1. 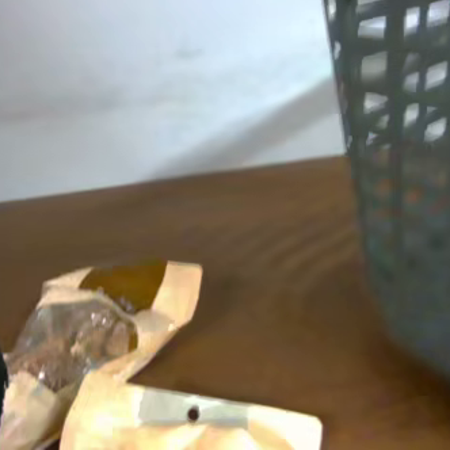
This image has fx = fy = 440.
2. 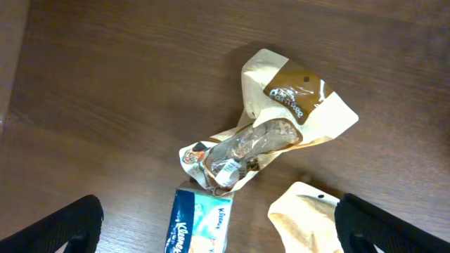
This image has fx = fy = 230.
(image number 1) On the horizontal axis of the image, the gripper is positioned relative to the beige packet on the right.
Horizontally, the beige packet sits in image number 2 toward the right.
